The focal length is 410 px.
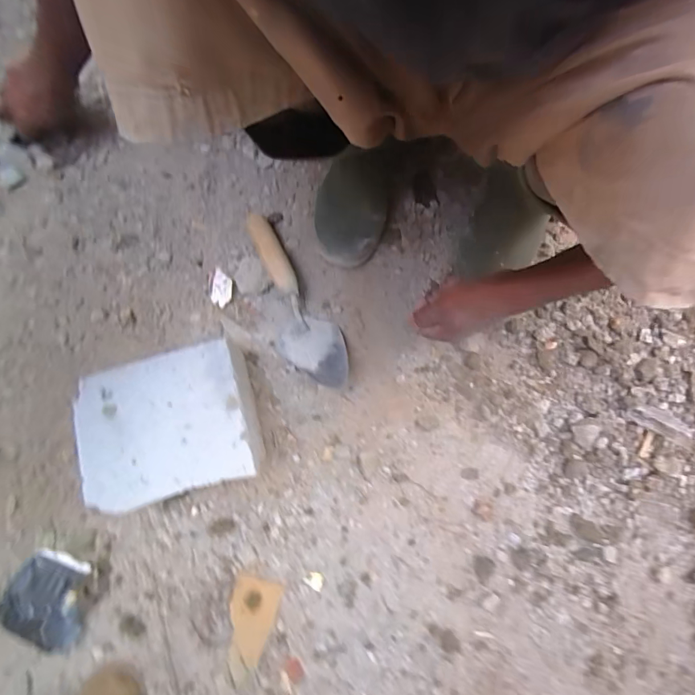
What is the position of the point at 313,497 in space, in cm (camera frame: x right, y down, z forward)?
(-4.3, 19.2, 51.8)

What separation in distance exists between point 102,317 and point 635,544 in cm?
76.2

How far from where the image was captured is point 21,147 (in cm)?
58.6

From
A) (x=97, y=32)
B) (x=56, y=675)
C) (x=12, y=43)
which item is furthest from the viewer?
(x=12, y=43)

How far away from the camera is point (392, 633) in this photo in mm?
476

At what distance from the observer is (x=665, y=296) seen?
198mm

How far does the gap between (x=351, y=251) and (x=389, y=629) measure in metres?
0.468

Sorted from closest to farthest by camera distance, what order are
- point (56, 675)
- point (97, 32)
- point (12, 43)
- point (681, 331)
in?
point (97, 32)
point (56, 675)
point (681, 331)
point (12, 43)

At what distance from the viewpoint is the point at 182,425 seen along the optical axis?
1.550 ft

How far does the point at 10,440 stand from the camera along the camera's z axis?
1.736ft

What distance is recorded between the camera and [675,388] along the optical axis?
1.730ft

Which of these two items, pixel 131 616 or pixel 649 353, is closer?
pixel 131 616

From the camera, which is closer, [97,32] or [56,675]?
[97,32]

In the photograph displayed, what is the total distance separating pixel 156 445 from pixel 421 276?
16.14 inches

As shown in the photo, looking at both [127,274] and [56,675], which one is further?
[127,274]

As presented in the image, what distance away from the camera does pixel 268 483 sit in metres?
0.513

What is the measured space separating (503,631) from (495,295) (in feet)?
1.269

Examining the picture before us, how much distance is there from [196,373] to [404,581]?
354 mm

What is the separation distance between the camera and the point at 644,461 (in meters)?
0.510

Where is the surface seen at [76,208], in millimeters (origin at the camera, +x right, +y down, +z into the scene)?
(-405, -208, 607)

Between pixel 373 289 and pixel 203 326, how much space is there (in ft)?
0.817

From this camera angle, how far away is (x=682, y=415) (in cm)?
51.7

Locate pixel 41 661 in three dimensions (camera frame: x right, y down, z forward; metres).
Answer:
(-0.353, 0.362, 0.469)
